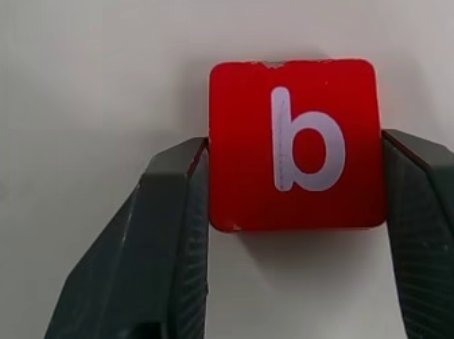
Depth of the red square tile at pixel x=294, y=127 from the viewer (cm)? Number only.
9.8
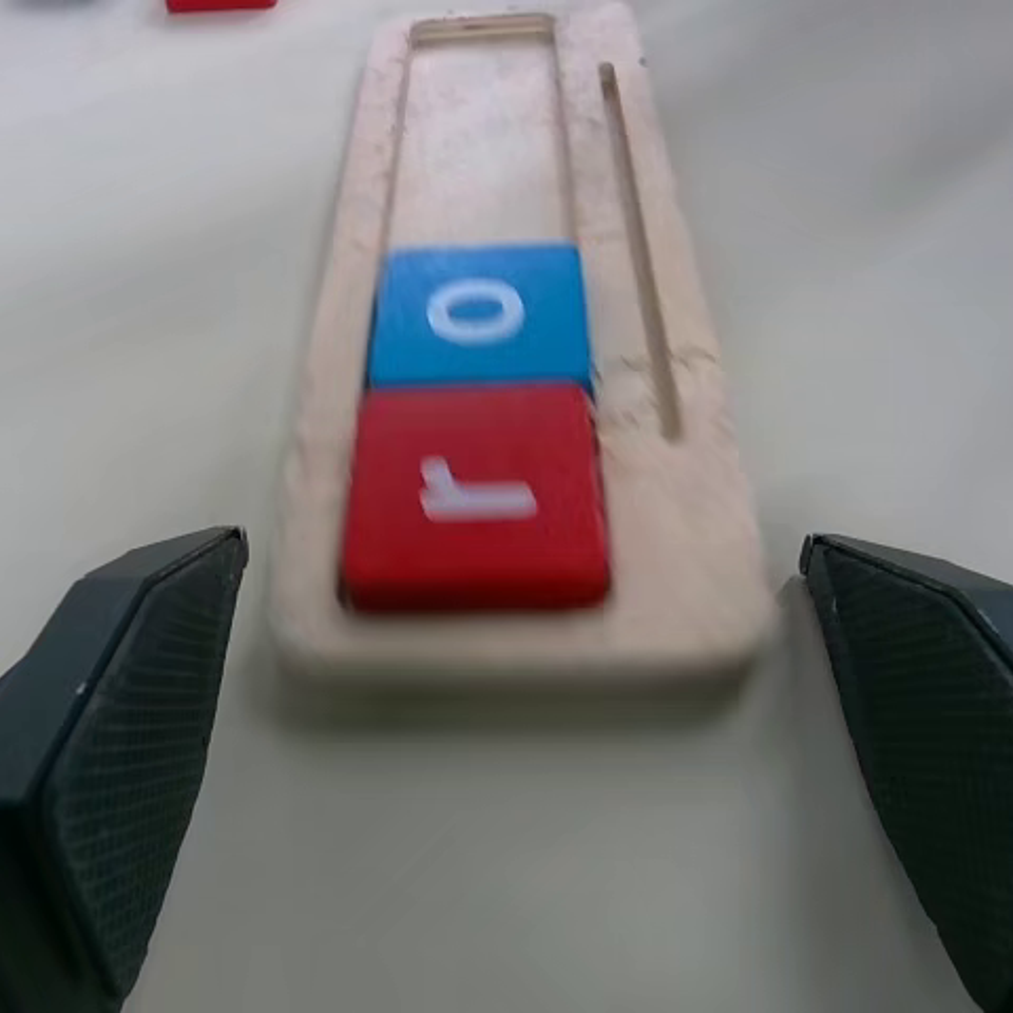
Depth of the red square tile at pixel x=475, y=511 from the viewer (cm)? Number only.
9.0
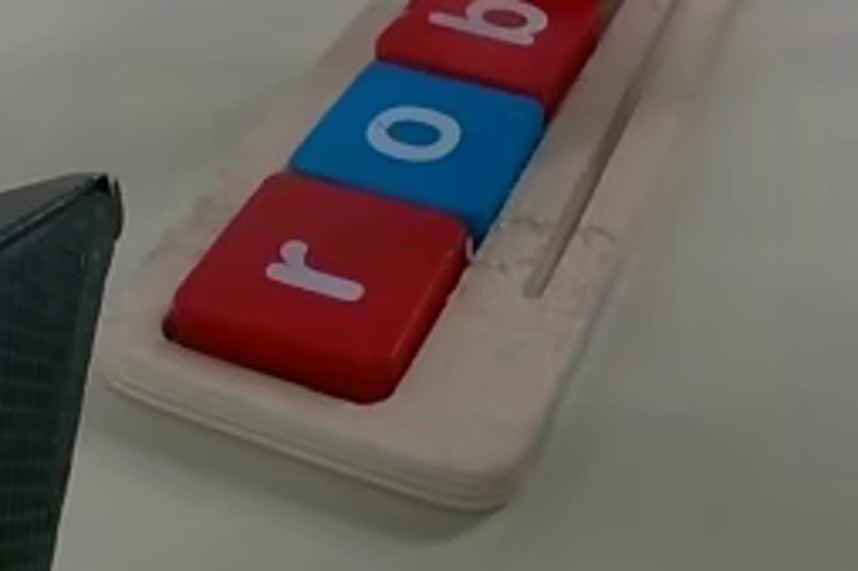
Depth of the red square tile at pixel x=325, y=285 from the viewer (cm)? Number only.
18.2
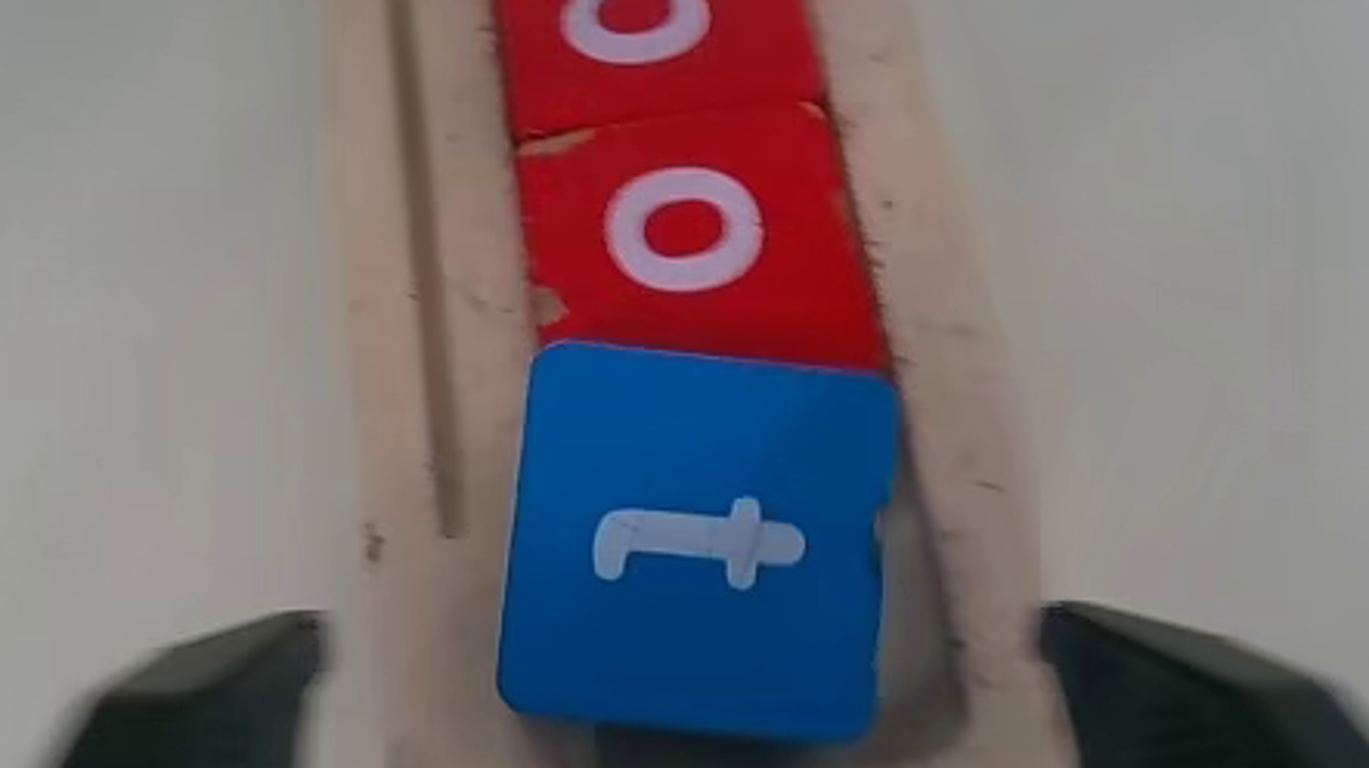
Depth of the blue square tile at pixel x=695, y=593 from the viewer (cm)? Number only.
10.2
